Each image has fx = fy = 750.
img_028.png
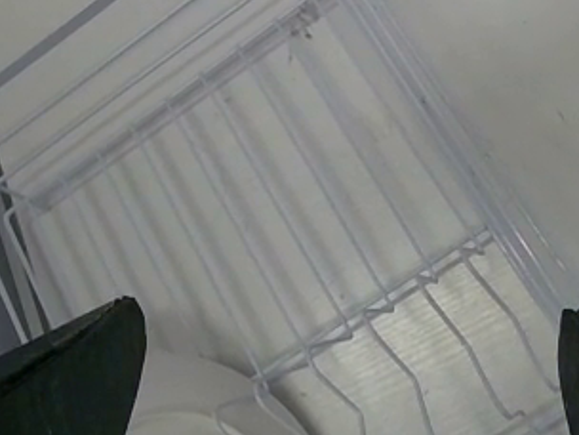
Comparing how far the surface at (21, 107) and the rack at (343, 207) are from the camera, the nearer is the rack at (343, 207).
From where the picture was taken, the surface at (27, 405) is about 10.7cm away.
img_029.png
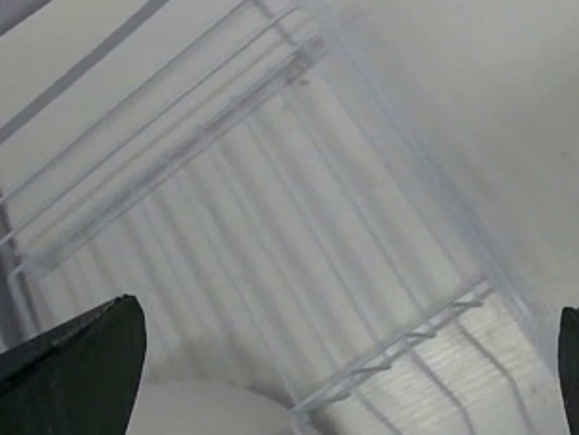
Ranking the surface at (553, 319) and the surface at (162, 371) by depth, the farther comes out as the surface at (162, 371).
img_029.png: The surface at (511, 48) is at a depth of 44.2cm.
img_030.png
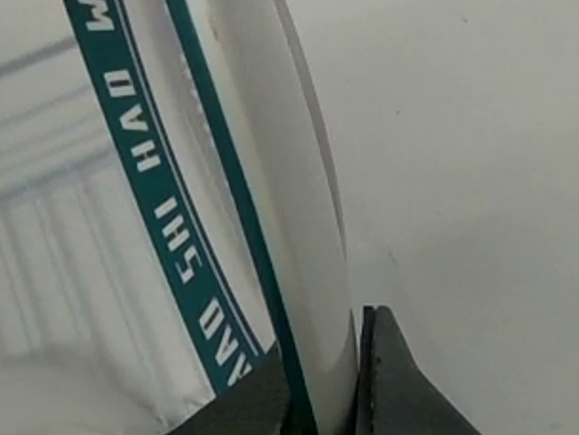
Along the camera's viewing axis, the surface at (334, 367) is 10.3cm out.
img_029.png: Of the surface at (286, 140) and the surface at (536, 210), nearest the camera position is the surface at (536, 210).
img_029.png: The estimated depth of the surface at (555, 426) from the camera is 38.7cm.
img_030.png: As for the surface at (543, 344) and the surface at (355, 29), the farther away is the surface at (355, 29).
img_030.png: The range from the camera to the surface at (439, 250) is 50.8cm.
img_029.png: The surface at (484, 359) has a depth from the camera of 41.0cm.
